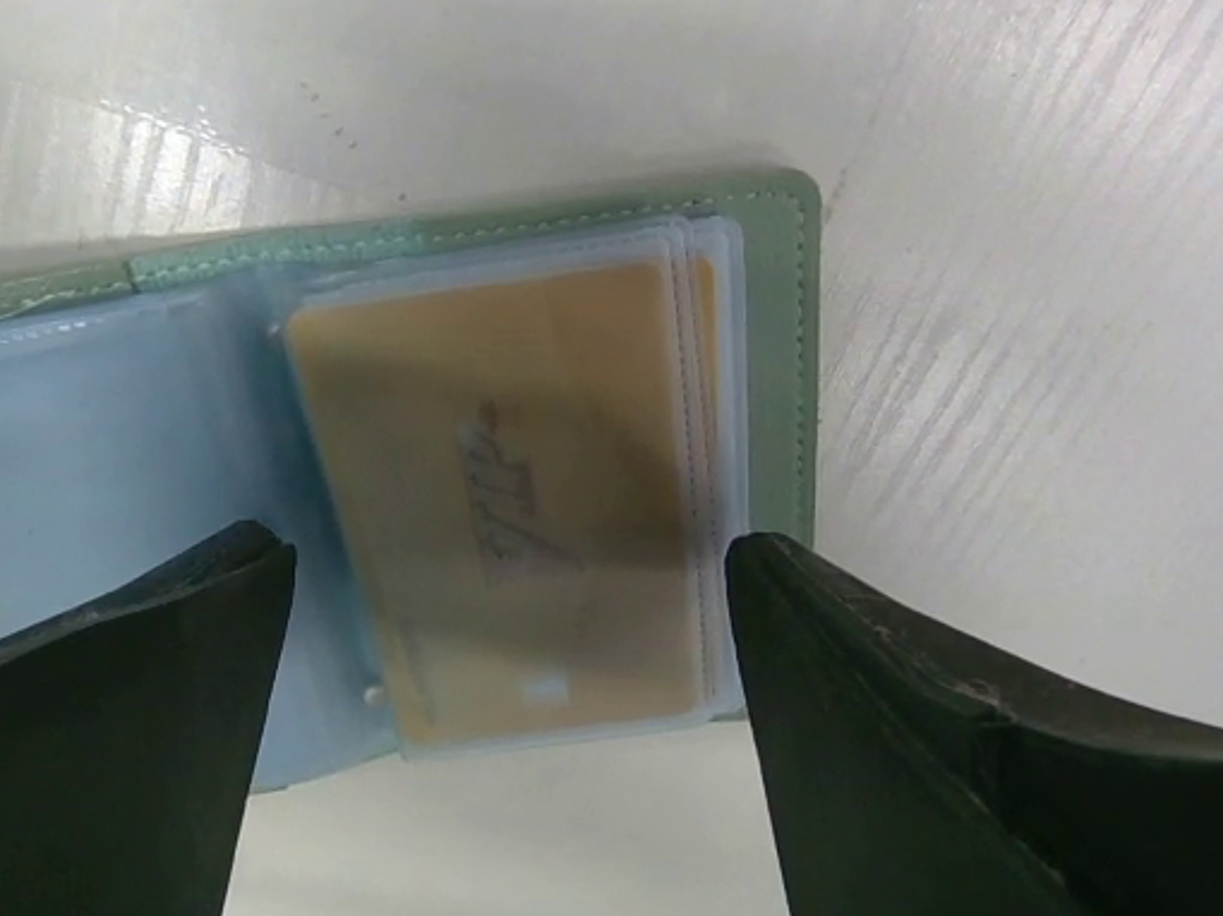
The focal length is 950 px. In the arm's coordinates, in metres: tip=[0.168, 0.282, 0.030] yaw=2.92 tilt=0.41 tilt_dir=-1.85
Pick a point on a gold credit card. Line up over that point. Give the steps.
Gold credit card: pixel (497, 425)
Where the gripper would land: (505, 539)
Gap right in the picture ≈ -0.002 m
Gap up in the picture ≈ 0.021 m
Picture right, in the arm's axes = (cos(yaw), sin(yaw)) = (cos(2.92), sin(2.92)) = (-0.976, 0.220)
Picture up, in the arm's axes = (-sin(yaw), cos(yaw)) = (-0.220, -0.976)
Move = gap right · picture right + gap up · picture up = -0.002 · (-0.976, 0.220) + 0.021 · (-0.220, -0.976) = (-0.003, -0.021) m
Target = tip + move = (0.168, 0.282) + (-0.003, -0.021) = (0.165, 0.261) m
Length of the move = √((-0.003)² + (-0.021)²) = 0.021 m
Lined up before the move (within 0.02 m)? 0.021 ≥ 0.02, so no
